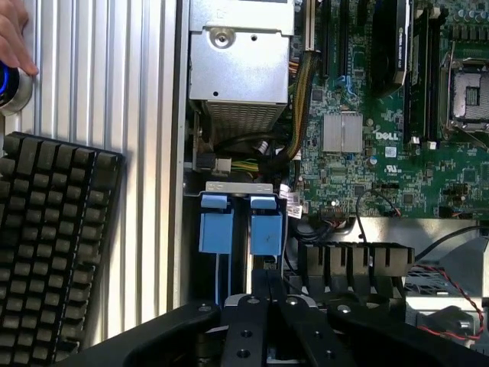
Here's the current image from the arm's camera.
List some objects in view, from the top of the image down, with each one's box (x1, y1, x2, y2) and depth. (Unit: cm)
green motherboard: [297, 0, 489, 219]; 34.9 cm
black graphics card: [371, 0, 410, 98]; 28.7 cm
silver heatsink: [322, 112, 363, 153]; 33.5 cm
black keyboard: [0, 132, 125, 366]; 31.6 cm

